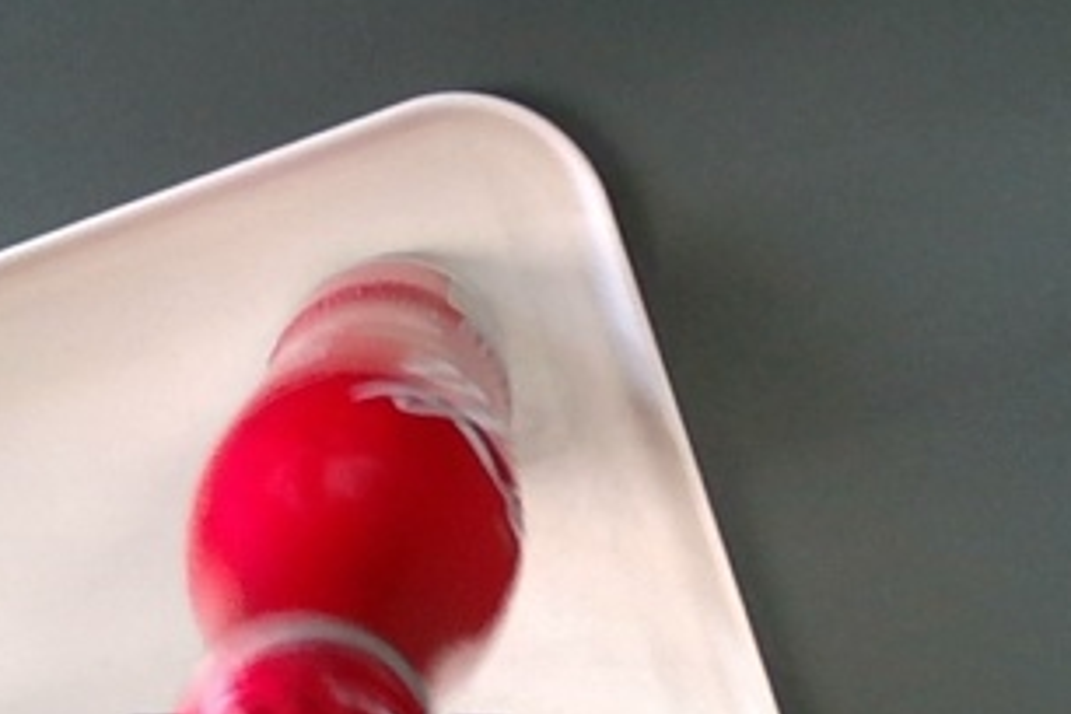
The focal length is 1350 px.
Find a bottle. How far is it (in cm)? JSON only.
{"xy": [355, 519], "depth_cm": 16.2}
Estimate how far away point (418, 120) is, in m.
0.301
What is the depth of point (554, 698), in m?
0.313
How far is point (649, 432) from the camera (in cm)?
30.4
